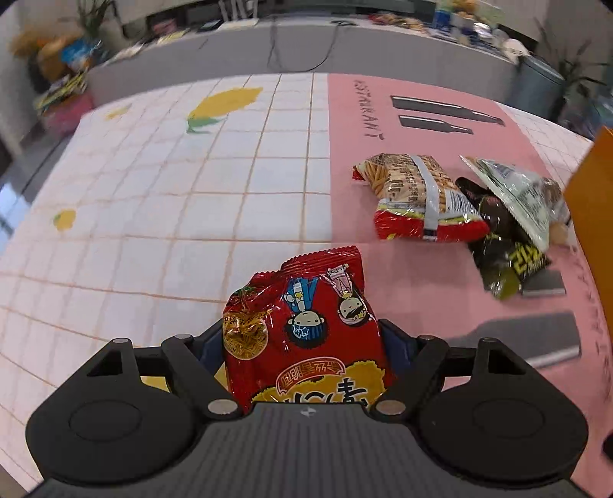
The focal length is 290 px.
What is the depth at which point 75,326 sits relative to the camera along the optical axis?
160 millimetres

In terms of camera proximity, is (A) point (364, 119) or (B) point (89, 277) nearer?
(B) point (89, 277)

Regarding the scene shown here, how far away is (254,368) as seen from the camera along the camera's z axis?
11.5 centimetres

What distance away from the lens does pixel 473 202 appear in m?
0.181

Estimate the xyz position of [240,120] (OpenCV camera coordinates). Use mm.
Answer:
(-76, -153, 290)

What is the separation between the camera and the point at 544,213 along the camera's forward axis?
0.525 feet

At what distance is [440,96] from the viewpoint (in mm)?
333

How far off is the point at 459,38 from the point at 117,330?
1646 millimetres

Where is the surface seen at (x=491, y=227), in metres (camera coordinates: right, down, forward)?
(0.131, -0.021, 0.174)

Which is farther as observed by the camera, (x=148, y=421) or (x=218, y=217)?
(x=218, y=217)

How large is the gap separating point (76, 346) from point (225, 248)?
141mm

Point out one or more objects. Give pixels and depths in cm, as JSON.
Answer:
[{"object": "red snack bag", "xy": [303, 330], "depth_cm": 12.1}]

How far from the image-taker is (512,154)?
26.4cm

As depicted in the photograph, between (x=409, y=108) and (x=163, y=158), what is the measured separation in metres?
0.291

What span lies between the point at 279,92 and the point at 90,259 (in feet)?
0.971

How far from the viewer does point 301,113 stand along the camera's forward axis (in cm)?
29.4

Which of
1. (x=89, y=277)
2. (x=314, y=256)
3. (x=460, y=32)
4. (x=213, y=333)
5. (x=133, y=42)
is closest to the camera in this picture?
(x=213, y=333)

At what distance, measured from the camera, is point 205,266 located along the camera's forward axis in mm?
189
